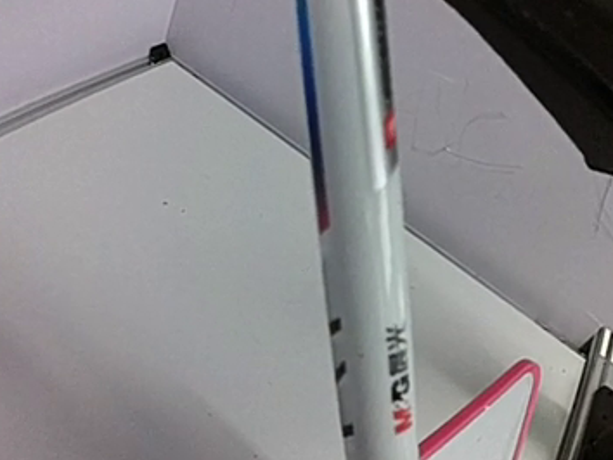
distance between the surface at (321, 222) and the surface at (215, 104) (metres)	0.75
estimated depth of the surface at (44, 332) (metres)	0.49
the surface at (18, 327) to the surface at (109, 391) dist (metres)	0.10
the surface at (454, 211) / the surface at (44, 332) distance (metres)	0.50
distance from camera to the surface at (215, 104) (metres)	0.79
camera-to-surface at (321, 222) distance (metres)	0.07
